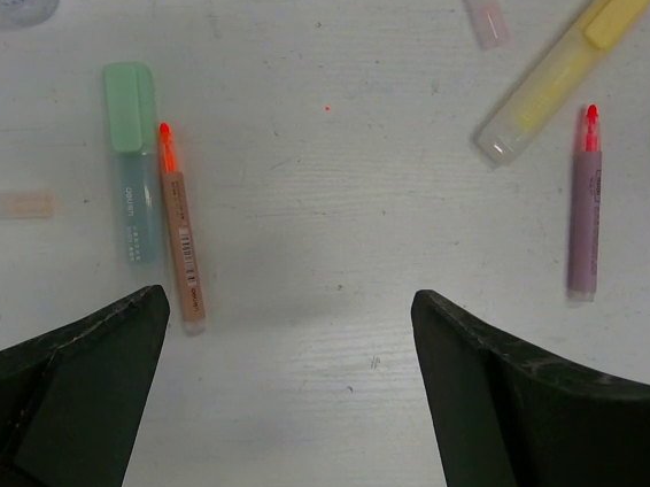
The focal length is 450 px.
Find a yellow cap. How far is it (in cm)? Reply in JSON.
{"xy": [612, 14], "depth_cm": 22.7}
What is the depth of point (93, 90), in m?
0.23
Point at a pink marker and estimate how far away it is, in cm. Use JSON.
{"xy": [586, 168], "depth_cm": 23.7}
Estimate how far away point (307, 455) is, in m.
0.24
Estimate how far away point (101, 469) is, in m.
0.10
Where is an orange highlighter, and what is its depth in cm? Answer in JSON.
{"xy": [172, 179], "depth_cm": 22.4}
